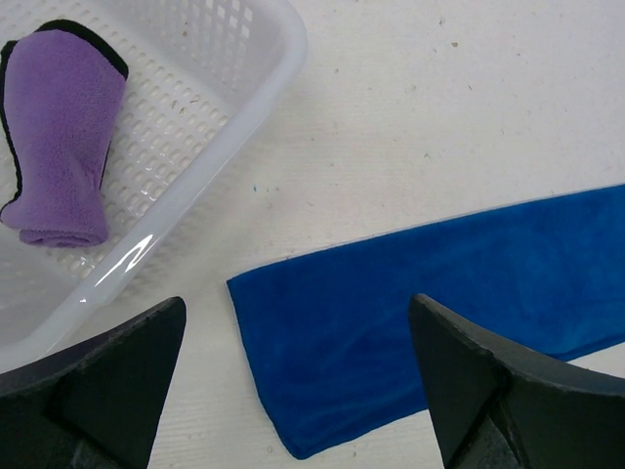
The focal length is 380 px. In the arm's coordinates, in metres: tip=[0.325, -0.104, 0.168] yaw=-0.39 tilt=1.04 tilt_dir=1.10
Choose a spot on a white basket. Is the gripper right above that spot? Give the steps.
White basket: pixel (213, 63)
Going straight down, the gripper lands at: (276, 306)
Offset right in the image ≈ -0.055 m
Offset up in the image ≈ 0.185 m
Image right, in the arm's axes = (cos(yaw), sin(yaw)) = (cos(-0.39), sin(-0.39)) = (0.925, -0.380)
Image up, in the arm's axes = (-sin(yaw), cos(yaw)) = (0.380, 0.925)
Move = offset right × image right + offset up × image up = -0.055 × (0.925, -0.380) + 0.185 × (0.380, 0.925) = (0.019, 0.192) m
Goal = tip + move = (0.325, -0.104) + (0.019, 0.192) = (0.344, 0.088) m
Length of the move = √(0.019² + 0.192²) = 0.193 m
Lined up (within 0.02 m)? 0.193 ≥ 0.02, so no
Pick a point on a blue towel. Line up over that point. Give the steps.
Blue towel: pixel (532, 271)
Going straight down, the gripper lands at: (276, 306)
Offset right in the image ≈ 0.228 m
Offset up in the image ≈ 0.032 m
Image right, in the arm's axes = (cos(yaw), sin(yaw)) = (cos(-0.39), sin(-0.39)) = (0.925, -0.380)
Image up, in the arm's axes = (-sin(yaw), cos(yaw)) = (0.380, 0.925)
Move = offset right × image right + offset up × image up = 0.228 × (0.925, -0.380) + 0.032 × (0.380, 0.925) = (0.223, -0.057) m
Goal = tip + move = (0.325, -0.104) + (0.223, -0.057) = (0.548, -0.161) m
Length of the move = √(0.223² + (-0.057)²) = 0.230 m
Lined up already (within 0.02 m)? 0.230 ≥ 0.02, so no
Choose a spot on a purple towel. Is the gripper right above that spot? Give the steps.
Purple towel: pixel (63, 77)
Going straight down, the gripper lands at: (276, 306)
Offset right in the image ≈ -0.142 m
Offset up in the image ≈ 0.141 m
Image right, in the arm's axes = (cos(yaw), sin(yaw)) = (cos(-0.39), sin(-0.39)) = (0.925, -0.380)
Image up, in the arm's axes = (-sin(yaw), cos(yaw)) = (0.380, 0.925)
Move = offset right × image right + offset up × image up = -0.142 × (0.925, -0.380) + 0.141 × (0.380, 0.925) = (-0.078, 0.184) m
Goal = tip + move = (0.325, -0.104) + (-0.078, 0.184) = (0.247, 0.080) m
Length of the move = √((-0.078)² + 0.184²) = 0.200 m
Lined up (within 0.02 m)? 0.200 ≥ 0.02, so no
